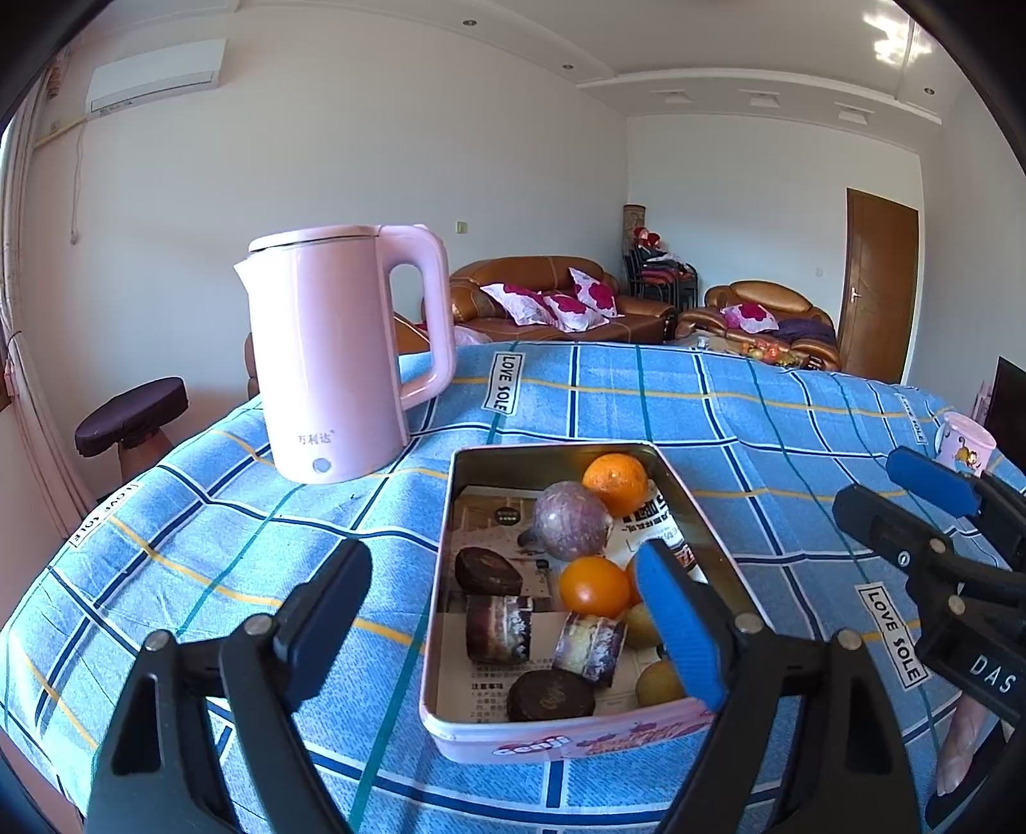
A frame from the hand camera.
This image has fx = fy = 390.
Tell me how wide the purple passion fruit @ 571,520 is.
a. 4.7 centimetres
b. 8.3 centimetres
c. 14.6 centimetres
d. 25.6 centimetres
a
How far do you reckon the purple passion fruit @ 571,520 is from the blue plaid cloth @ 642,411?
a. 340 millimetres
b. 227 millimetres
b
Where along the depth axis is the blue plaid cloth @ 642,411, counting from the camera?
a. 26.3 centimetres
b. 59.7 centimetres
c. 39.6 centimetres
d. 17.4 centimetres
c
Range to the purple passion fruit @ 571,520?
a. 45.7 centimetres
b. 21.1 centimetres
b
